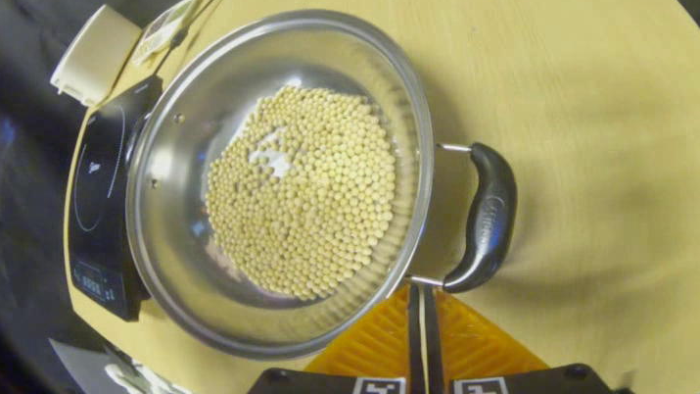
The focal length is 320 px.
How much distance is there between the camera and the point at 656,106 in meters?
0.155

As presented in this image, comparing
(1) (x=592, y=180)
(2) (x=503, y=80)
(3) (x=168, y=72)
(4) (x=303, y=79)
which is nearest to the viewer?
(1) (x=592, y=180)

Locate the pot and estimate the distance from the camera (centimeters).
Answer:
(279, 178), 27.1 centimeters

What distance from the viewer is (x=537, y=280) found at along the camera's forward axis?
17.7cm

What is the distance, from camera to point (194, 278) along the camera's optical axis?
0.261 meters

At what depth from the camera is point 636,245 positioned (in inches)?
5.91

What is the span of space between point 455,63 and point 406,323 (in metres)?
0.232

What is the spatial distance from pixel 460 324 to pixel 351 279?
0.414ft

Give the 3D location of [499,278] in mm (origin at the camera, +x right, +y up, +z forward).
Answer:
(97, -65, 188)

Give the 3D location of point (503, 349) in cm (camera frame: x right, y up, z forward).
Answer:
(4.7, -6.0, 8.6)

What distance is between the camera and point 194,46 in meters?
0.413

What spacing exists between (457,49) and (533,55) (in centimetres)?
6.8

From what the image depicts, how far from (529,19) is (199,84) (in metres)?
0.327

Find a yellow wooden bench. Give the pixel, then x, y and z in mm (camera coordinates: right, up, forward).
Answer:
(606, 99), at (200, 85, 176)

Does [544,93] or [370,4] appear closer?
[544,93]

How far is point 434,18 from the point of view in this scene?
253mm

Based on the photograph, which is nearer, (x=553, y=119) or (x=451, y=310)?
(x=451, y=310)

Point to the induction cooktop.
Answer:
(97, 198)

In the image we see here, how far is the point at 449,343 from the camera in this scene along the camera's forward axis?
0.096 metres

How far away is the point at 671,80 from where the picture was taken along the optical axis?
0.148m
